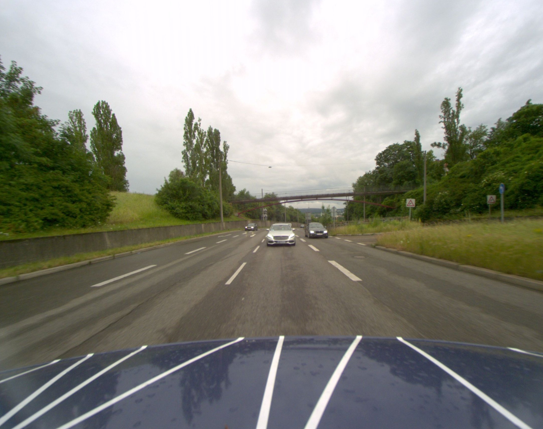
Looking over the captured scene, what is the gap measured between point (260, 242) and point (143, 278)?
11.3 meters

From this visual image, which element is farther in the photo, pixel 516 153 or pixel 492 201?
pixel 516 153

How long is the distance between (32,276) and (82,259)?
247cm

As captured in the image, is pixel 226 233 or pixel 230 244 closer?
pixel 230 244

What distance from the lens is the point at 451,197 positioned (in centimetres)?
3111

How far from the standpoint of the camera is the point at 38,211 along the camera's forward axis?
37.9 ft

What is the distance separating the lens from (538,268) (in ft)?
15.9

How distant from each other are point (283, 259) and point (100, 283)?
20.7 feet

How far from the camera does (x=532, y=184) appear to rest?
20.7 metres

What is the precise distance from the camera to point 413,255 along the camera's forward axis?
9008 millimetres

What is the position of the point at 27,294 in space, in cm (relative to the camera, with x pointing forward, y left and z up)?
(625, 635, -211)

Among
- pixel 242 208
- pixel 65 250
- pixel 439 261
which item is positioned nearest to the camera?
pixel 439 261

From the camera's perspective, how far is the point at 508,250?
18.0ft

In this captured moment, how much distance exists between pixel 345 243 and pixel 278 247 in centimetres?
517

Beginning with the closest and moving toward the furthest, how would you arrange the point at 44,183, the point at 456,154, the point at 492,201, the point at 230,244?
the point at 44,183, the point at 230,244, the point at 492,201, the point at 456,154

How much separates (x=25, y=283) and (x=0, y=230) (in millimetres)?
4193

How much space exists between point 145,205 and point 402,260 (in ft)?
86.2

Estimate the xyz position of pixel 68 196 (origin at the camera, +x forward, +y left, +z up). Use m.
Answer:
(13.03, 10.98, 0.97)

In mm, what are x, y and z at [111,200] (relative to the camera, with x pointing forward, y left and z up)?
(15765, 10544, 862)

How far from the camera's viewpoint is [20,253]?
8.78 m

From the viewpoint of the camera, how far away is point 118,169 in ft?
173

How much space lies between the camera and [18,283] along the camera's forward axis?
7.27m

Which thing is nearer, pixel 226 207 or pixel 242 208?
pixel 226 207
